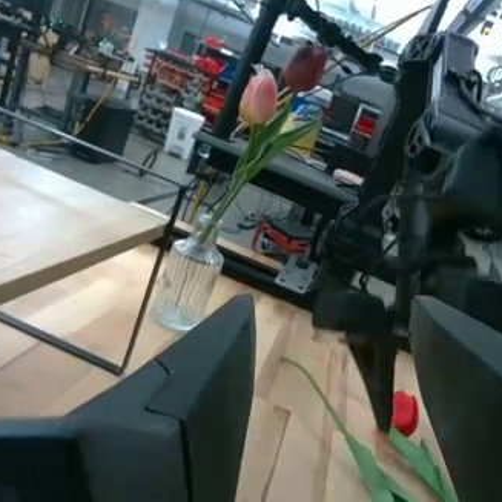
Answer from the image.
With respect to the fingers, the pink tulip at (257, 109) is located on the left.
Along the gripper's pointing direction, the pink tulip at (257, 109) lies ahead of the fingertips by 43.2 cm.
